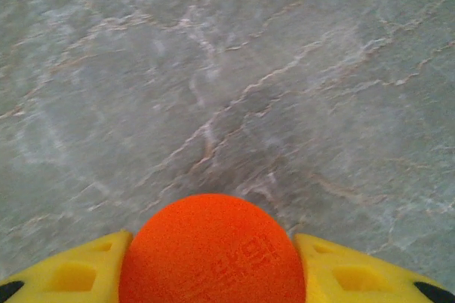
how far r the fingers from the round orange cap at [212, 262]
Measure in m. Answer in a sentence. Measured at the fingertips, my distance to the round orange cap at [212, 262] is 0.019m.
